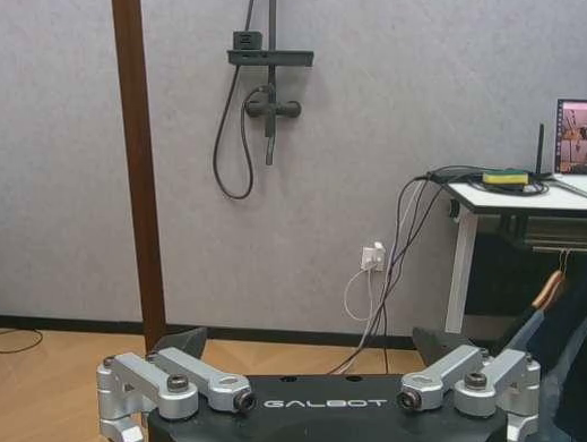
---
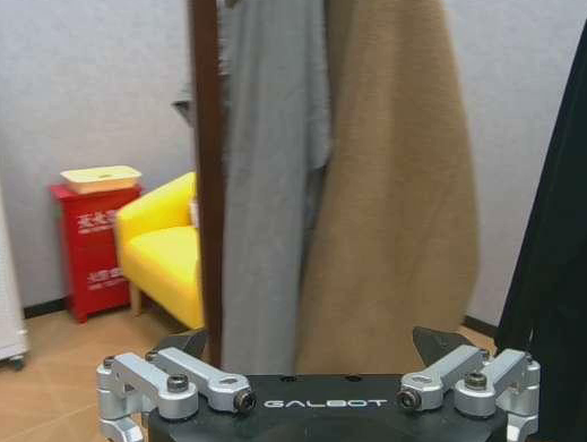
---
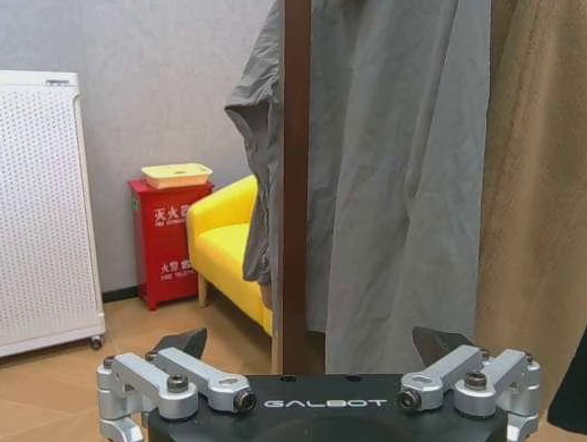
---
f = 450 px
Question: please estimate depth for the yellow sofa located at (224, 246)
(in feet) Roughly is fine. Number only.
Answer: 6

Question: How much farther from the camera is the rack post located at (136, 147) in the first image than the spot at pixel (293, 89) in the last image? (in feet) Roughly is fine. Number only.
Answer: 1

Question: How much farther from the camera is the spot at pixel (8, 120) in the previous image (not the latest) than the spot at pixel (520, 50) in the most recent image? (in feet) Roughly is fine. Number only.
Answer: 5

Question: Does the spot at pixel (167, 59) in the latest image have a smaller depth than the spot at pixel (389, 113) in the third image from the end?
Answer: No.

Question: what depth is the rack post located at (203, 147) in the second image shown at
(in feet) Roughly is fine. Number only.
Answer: 2

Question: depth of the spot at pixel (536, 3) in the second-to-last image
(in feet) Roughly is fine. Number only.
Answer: 5

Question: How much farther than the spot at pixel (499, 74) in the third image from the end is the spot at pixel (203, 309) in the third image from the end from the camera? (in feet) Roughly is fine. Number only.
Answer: 1

